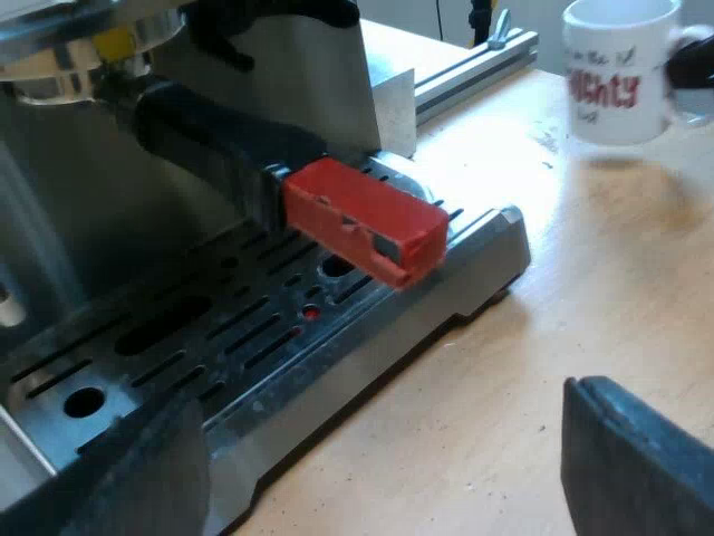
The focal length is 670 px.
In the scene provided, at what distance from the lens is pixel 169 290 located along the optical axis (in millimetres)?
370

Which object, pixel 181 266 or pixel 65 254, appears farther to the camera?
pixel 181 266

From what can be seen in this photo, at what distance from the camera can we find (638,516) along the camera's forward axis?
0.298ft

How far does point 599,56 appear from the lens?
19.48 inches

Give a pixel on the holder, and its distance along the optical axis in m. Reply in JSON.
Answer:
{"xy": [212, 140], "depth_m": 0.206}

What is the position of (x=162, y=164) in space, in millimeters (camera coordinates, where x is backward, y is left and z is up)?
(-358, 107, 63)

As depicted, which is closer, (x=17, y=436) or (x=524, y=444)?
(x=17, y=436)

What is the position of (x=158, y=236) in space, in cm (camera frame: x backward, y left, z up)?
(-37.6, 11.5, 2.7)

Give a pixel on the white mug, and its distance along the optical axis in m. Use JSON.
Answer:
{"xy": [619, 73], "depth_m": 0.496}

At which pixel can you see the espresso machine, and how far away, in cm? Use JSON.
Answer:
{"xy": [67, 212], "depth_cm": 32.9}

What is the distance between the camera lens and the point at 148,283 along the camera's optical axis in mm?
375

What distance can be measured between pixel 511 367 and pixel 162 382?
0.636 ft

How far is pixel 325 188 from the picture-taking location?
0.187 metres

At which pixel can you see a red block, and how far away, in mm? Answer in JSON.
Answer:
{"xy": [363, 218], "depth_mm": 176}

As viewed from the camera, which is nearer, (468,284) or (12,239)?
(12,239)

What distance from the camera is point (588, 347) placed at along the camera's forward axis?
402 mm

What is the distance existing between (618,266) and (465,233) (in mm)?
128

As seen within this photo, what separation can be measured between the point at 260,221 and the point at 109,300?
19.6 centimetres

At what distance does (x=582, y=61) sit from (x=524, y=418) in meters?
0.290

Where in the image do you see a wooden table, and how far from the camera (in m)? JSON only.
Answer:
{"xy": [580, 324], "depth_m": 0.418}

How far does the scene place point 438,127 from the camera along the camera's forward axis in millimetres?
629

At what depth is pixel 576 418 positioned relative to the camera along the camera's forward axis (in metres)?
0.111
